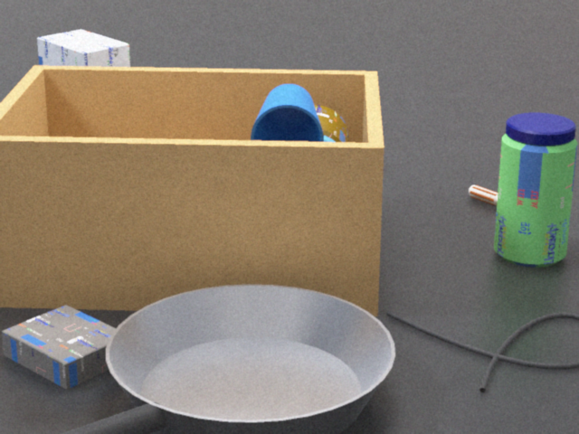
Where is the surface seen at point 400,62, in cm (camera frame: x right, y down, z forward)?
(18.4, -25.6, 204.1)

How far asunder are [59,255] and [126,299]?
0.076m

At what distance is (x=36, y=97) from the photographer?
52.17 inches

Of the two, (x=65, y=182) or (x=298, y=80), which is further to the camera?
(x=298, y=80)

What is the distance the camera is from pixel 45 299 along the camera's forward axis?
3.887 feet

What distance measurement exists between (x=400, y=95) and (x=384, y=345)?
2.892ft

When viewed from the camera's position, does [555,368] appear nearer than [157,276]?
Yes

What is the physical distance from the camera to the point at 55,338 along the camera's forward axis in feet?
3.532

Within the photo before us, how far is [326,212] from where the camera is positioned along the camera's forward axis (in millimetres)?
1139

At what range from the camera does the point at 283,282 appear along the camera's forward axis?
1.167m

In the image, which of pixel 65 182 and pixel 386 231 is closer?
pixel 65 182

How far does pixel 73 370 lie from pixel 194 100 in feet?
1.364

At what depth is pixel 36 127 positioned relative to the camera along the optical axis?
1.328m

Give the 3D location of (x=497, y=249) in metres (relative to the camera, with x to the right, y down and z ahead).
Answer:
(0.219, 0.034, 1.302)

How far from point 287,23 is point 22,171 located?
1.233 meters

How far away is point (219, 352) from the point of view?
110.0cm

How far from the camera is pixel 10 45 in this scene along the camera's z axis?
2.131 m
